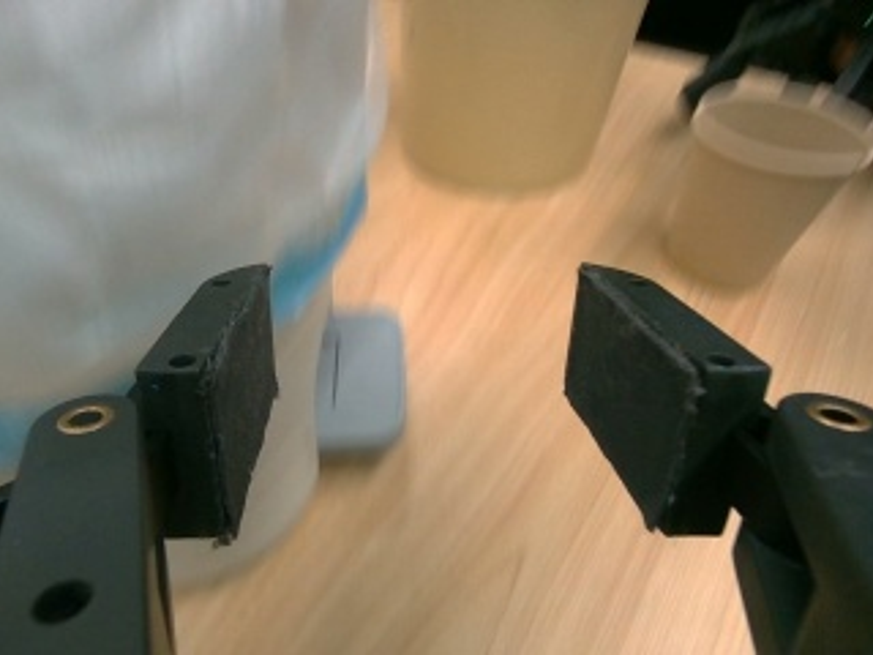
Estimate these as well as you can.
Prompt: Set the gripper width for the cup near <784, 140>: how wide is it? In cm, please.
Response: 7.4 centimetres.

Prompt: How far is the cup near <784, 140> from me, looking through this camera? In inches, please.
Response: 11.8 inches.

